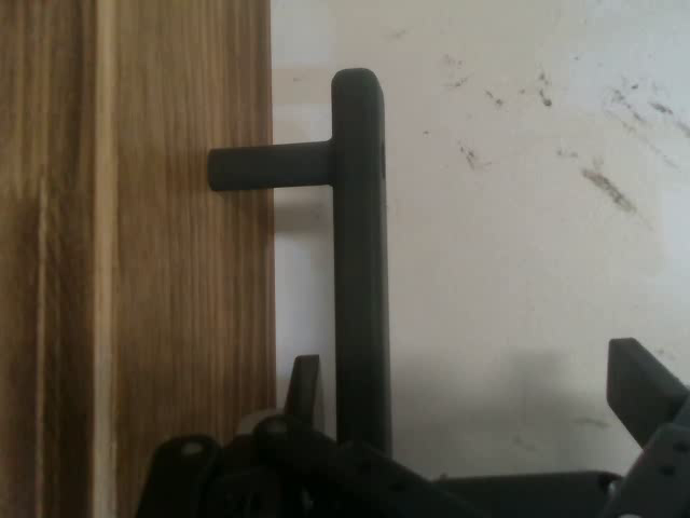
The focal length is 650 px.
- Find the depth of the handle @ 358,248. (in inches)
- The handle @ 358,248 sits about 7.5 in away.
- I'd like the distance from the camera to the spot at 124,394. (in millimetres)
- Looks like 158 mm.
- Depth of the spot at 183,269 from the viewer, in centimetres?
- Around 18.9 cm.
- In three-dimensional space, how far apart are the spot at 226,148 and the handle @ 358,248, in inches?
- 2.2 in
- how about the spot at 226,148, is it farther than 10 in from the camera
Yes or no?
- no
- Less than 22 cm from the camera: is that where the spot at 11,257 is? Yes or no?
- yes
